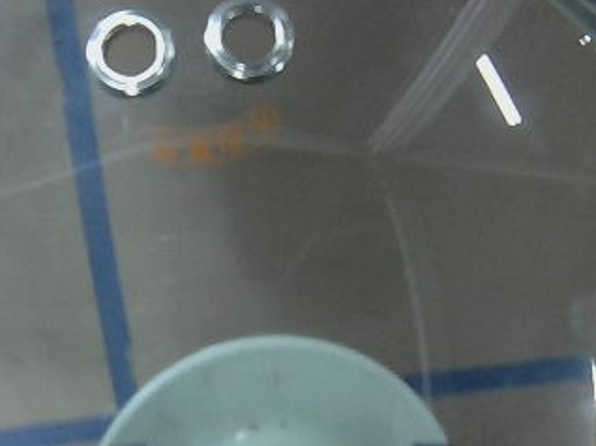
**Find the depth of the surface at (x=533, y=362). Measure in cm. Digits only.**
31.8

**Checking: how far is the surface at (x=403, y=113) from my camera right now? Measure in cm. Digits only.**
29.2

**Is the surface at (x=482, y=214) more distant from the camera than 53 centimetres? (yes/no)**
No.

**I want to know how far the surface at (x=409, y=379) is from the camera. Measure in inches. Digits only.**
12.8

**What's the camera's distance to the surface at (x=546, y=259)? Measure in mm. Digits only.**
309

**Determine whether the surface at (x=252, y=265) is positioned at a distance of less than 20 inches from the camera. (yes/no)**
Yes.

